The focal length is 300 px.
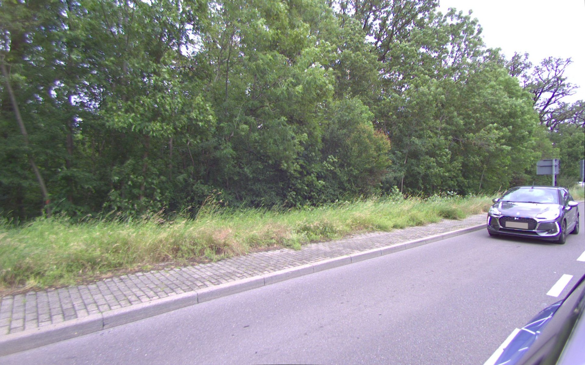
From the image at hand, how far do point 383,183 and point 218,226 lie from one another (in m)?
14.7

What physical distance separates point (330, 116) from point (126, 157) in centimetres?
963

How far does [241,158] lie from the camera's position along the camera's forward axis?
13.0 meters

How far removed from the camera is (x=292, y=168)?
1240cm

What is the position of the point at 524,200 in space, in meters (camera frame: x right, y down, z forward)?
(6.67, 0.58, 8.55)

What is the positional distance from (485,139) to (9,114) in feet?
83.3

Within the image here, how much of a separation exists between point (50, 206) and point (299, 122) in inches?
365

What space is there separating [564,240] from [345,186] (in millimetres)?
8988

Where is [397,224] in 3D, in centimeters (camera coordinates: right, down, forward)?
(331, 132, 916)

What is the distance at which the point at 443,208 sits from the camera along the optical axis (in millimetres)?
11765

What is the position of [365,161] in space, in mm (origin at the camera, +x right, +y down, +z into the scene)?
(3806, -820, 15020)

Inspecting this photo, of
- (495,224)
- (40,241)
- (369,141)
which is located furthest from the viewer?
(369,141)

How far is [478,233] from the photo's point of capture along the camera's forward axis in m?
8.90

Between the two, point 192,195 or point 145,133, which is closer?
point 145,133

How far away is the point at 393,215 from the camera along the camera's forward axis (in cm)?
944

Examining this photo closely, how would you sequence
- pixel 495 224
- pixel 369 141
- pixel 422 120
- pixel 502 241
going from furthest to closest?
pixel 422 120 → pixel 369 141 → pixel 495 224 → pixel 502 241

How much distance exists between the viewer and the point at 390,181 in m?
19.7

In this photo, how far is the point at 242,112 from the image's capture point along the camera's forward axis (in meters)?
13.1

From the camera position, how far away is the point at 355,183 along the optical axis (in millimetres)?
15773

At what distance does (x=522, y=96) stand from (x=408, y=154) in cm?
1220

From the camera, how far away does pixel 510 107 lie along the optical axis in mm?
22220

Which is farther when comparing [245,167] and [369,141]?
[369,141]

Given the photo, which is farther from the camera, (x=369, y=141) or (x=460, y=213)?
(x=369, y=141)
